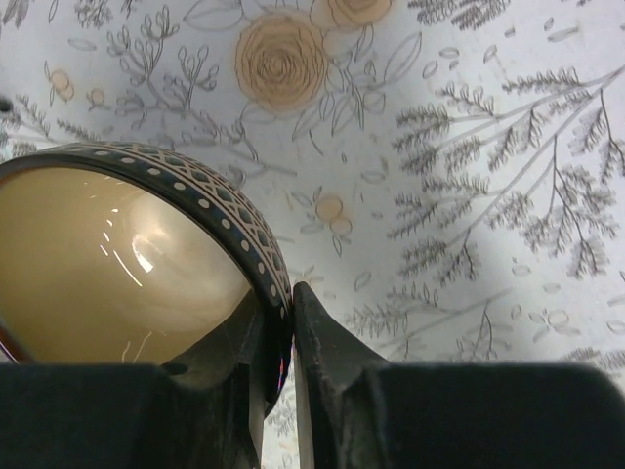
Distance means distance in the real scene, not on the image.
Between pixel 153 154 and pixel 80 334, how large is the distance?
3.45 inches

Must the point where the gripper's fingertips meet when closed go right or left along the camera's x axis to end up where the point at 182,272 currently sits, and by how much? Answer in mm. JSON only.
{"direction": "left", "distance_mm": 39}

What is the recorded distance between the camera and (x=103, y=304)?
0.526 ft

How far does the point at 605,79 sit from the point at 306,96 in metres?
0.11

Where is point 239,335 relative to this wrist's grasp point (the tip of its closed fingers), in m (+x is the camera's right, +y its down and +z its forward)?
(-0.005, 0.003, -0.055)

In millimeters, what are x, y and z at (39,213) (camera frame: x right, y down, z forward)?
(-91, -7, 133)

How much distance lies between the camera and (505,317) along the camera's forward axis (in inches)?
7.83

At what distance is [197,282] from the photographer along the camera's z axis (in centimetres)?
16.0

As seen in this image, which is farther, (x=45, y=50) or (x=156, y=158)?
(x=45, y=50)

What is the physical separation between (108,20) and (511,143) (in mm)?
177

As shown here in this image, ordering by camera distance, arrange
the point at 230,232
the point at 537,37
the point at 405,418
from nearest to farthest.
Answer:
the point at 405,418, the point at 230,232, the point at 537,37

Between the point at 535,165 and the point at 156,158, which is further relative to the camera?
the point at 535,165

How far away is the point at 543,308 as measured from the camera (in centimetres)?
19.5

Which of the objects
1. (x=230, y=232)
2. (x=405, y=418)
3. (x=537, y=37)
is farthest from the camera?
(x=537, y=37)

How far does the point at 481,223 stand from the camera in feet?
0.61

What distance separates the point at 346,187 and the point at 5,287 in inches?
5.41

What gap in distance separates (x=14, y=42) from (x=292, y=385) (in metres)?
0.22

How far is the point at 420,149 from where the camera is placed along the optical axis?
7.01 inches

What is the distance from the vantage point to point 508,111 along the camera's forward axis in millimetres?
168

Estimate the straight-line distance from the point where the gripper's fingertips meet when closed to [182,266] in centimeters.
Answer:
4.1

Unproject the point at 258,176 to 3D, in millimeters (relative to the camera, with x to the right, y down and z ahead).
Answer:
(-25, -27, 194)

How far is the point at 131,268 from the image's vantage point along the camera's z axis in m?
0.16

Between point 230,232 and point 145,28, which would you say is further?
point 145,28

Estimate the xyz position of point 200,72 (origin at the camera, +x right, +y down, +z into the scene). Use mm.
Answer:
(-49, -70, 181)

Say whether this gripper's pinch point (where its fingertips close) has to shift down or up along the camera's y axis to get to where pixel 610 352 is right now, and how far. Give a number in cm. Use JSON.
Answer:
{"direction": "down", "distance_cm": 3.3}

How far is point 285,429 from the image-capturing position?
0.25 m

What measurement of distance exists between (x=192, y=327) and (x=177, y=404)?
13.4 centimetres
